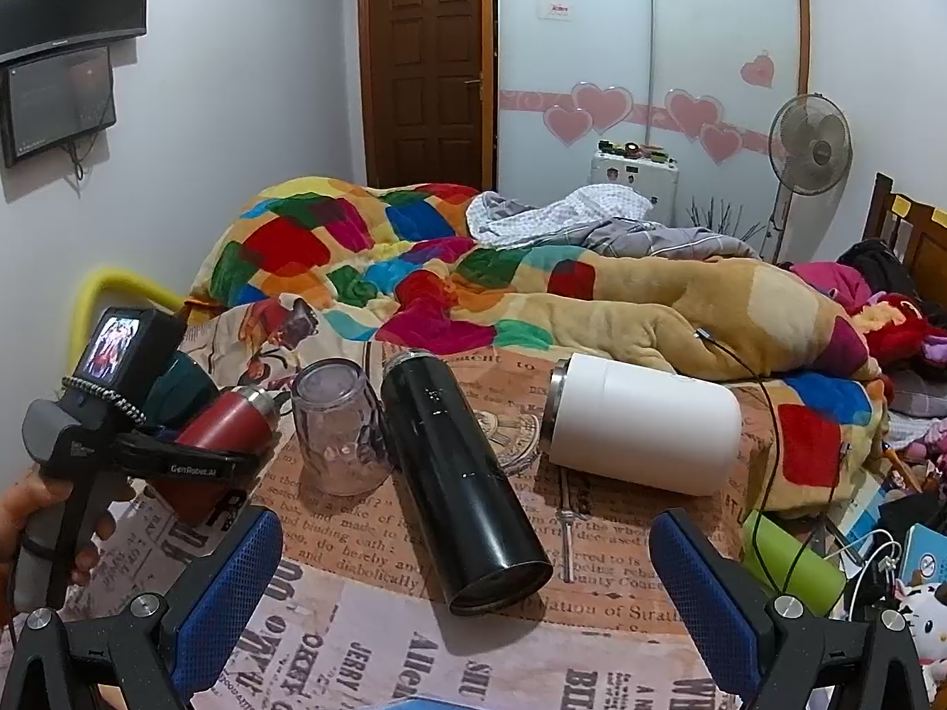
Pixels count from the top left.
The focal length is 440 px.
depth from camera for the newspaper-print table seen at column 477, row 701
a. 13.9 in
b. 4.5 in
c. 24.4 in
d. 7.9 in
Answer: d. 7.9 in
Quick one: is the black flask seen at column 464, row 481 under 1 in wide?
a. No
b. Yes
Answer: a. No
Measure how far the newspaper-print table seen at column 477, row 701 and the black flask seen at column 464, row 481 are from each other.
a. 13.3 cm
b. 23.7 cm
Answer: a. 13.3 cm
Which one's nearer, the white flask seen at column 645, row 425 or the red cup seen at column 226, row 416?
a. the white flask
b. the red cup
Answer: a. the white flask
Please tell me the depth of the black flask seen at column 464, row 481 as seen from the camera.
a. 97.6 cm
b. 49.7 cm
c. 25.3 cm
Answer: c. 25.3 cm
